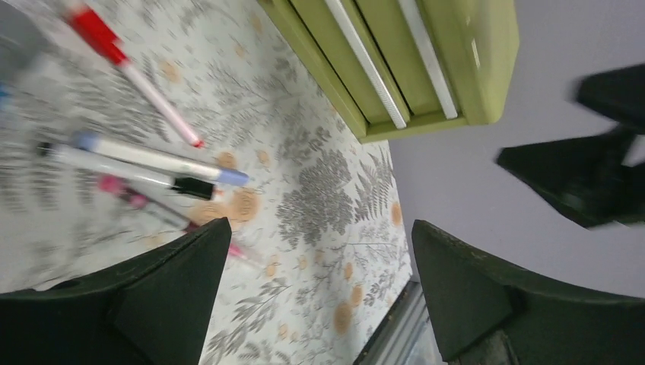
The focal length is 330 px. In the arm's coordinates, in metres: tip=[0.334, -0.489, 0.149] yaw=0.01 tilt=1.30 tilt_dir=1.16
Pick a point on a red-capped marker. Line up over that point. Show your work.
Red-capped marker: at (84, 19)
Where the gripper would land: (159, 234)
Error right in the picture ~ -0.066 m
Error up in the picture ~ 0.119 m
Picture right, in the arm's axes = (cos(yaw), sin(yaw)) = (cos(0.01), sin(0.01)) = (1.000, 0.010)
Picture up, in the arm's axes = (-sin(yaw), cos(yaw)) = (-0.010, 1.000)
Move = error right * picture right + error up * picture up = -0.066 * (1.000, 0.010) + 0.119 * (-0.010, 1.000) = (-0.067, 0.118) m
New position = tip + move = (0.334, -0.489) + (-0.067, 0.118) = (0.267, -0.371) m
Length of the move = sqrt((-0.067)**2 + 0.118**2) = 0.136 m
Lined up before moving (within 0.02 m)? 0.136 >= 0.02, so no
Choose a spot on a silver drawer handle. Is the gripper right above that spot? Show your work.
Silver drawer handle: at (352, 33)
Where the gripper would land: (159, 234)
Error right in the picture ~ 0.132 m
Error up in the picture ~ 0.202 m
Picture right, in the arm's axes = (cos(yaw), sin(yaw)) = (cos(0.01), sin(0.01)) = (1.000, 0.010)
Picture up, in the arm's axes = (-sin(yaw), cos(yaw)) = (-0.010, 1.000)
Move = error right * picture right + error up * picture up = 0.132 * (1.000, 0.010) + 0.202 * (-0.010, 1.000) = (0.130, 0.203) m
New position = tip + move = (0.334, -0.489) + (0.130, 0.203) = (0.464, -0.286) m
Length of the move = sqrt(0.130**2 + 0.203**2) = 0.241 m
Lined up (within 0.02 m)? 0.241 >= 0.02, so no
